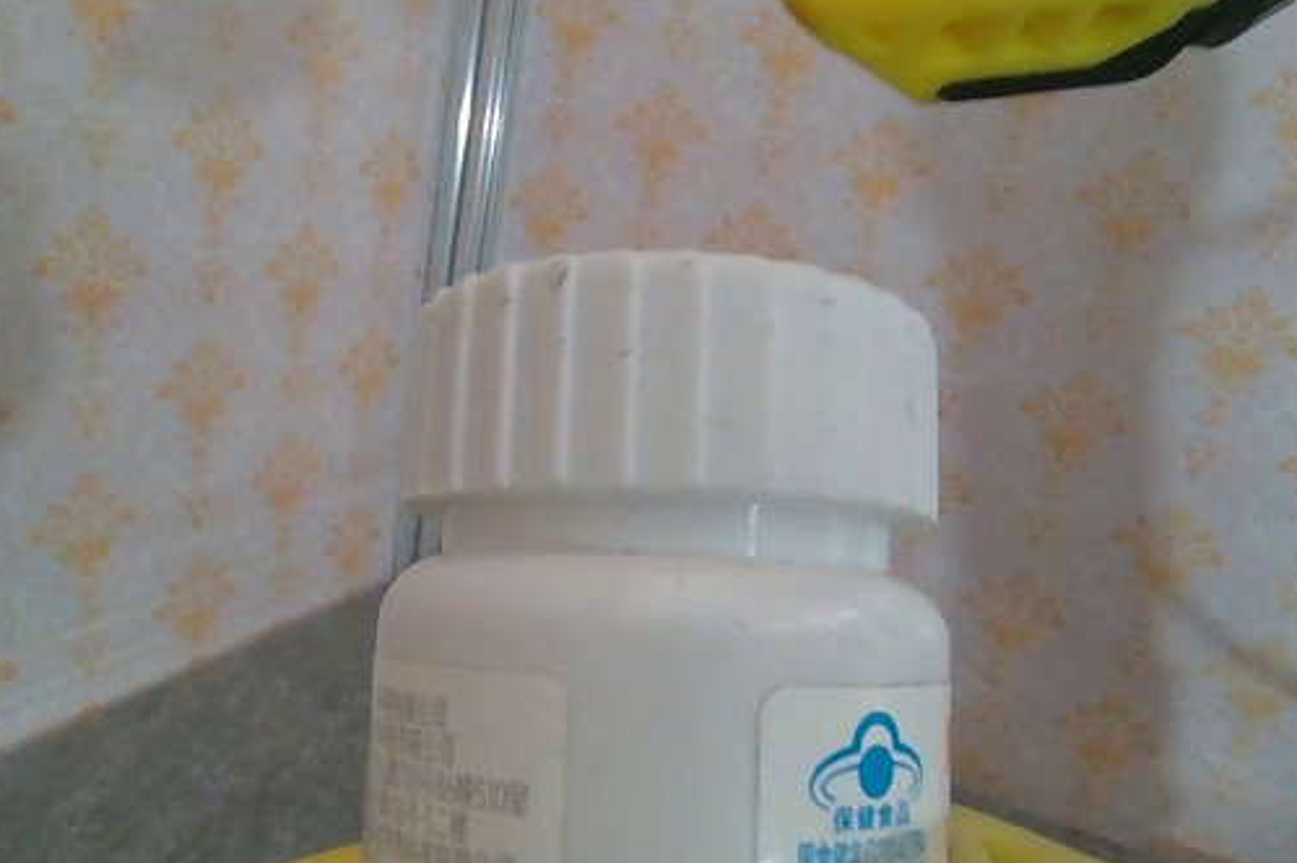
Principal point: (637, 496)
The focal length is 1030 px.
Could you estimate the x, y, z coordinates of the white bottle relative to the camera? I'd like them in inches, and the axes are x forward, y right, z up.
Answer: [2.3, 0.0, -0.6]
